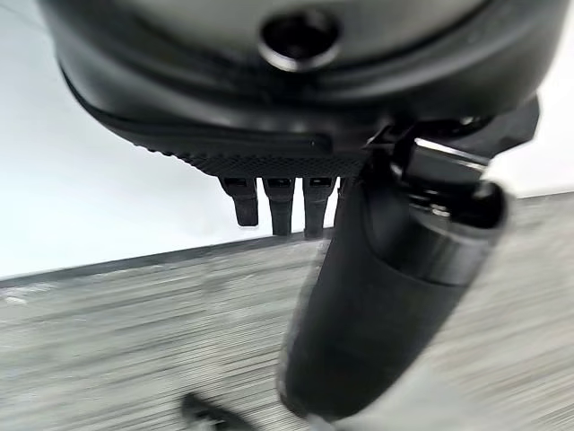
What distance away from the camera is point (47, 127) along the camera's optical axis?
0.354 meters

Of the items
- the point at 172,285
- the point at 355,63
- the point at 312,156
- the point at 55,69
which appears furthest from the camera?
the point at 172,285

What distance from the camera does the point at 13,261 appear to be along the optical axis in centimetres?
49.9

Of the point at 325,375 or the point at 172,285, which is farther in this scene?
the point at 172,285

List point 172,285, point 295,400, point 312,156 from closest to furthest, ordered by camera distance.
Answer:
point 312,156 → point 295,400 → point 172,285

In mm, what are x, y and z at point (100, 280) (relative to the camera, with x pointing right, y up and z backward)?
(-399, -109, -544)

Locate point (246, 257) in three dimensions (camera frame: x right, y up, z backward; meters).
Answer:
(-0.125, -0.072, -0.625)

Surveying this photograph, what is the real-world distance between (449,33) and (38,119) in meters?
0.481

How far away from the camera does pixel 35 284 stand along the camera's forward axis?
0.513 metres

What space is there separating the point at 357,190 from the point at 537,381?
110.7 centimetres

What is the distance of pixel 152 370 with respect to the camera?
545mm

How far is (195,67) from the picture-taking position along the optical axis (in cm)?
4.7

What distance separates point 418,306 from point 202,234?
0.567 m

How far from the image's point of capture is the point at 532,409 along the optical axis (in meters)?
0.777

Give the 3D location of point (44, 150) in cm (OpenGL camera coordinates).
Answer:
(-35.5, 10.5, -37.3)

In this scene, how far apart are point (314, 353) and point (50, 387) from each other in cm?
68.1

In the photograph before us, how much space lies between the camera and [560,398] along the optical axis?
2.668ft

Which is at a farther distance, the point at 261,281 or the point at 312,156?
the point at 261,281

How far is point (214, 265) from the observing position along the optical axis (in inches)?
23.79

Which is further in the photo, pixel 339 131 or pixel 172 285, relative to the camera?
pixel 172 285

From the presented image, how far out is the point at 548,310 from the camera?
0.849 metres

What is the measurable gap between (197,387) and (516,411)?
86.6 cm

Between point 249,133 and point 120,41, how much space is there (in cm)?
2.5
